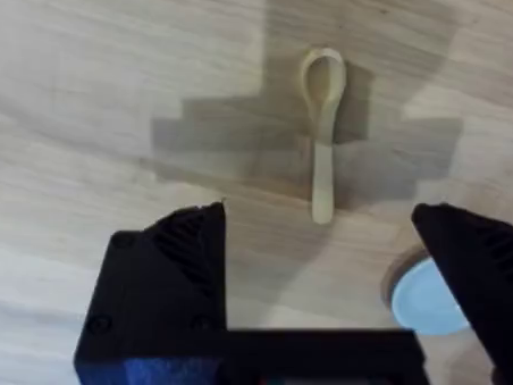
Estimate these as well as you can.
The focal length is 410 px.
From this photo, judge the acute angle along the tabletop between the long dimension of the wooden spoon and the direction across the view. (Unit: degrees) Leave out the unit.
88
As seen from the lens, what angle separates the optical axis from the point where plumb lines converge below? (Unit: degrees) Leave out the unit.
30
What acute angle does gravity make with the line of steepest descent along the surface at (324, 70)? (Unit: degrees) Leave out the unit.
85
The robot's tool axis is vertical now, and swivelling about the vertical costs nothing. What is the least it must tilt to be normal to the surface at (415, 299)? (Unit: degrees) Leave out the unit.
11
